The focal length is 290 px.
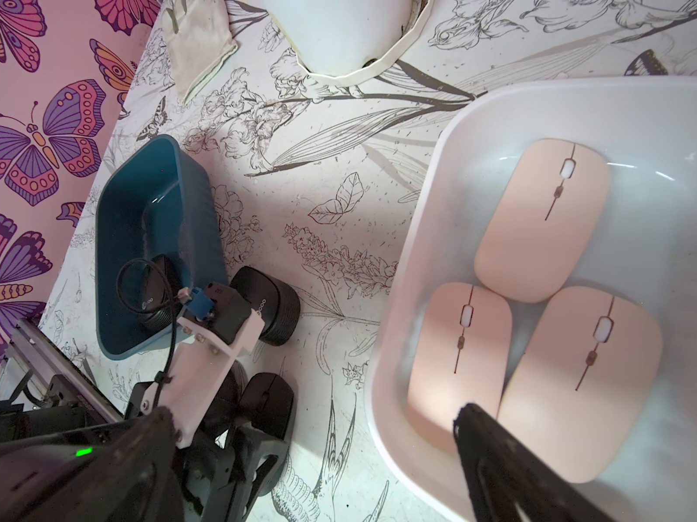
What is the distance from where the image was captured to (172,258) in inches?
15.13

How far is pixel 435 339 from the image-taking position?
8.73 inches

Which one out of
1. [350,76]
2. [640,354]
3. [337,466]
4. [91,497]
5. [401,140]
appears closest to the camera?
[91,497]

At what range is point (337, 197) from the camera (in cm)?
31.2

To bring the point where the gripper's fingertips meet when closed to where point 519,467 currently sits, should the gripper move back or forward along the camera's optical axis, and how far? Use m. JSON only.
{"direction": "back", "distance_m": 0.020}

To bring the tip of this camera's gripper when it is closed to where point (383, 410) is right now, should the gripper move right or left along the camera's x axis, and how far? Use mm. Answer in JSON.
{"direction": "right", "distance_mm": 33}

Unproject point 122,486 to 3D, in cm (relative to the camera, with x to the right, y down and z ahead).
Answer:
(-5.6, 5.2, 6.7)

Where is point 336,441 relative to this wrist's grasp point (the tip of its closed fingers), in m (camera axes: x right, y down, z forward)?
(-0.001, 0.098, 0.163)

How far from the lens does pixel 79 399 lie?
38.5 centimetres

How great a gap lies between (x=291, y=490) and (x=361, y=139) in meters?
0.325

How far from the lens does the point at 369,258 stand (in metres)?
0.285

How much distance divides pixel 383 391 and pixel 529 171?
7.02 inches

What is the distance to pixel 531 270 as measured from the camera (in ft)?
0.711

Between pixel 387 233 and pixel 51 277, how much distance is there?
70.2 cm

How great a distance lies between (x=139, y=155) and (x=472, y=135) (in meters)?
0.399

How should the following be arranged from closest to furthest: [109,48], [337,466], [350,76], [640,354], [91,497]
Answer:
[91,497]
[640,354]
[337,466]
[350,76]
[109,48]

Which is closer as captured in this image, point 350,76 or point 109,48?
point 350,76

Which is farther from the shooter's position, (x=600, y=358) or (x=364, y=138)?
(x=364, y=138)

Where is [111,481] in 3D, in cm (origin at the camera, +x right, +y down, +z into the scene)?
(-5.5, 4.8, 6.3)

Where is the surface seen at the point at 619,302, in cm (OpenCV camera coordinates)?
(16.4, 2.4, 20.2)

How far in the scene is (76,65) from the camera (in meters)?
0.512

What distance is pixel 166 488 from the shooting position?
9.7 centimetres

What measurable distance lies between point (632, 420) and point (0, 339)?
88.1 centimetres

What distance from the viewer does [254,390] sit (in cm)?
26.8

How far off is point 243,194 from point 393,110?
0.656 ft

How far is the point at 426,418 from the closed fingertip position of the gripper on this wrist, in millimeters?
148

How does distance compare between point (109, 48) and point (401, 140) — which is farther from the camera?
point (109, 48)
